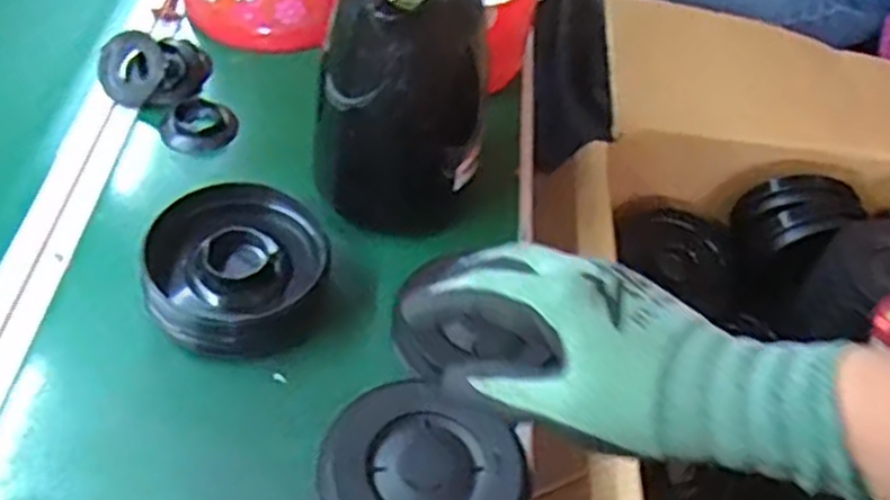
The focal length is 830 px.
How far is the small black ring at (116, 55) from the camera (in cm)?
69.3
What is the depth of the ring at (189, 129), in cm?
68.8
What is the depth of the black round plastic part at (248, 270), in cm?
58.0
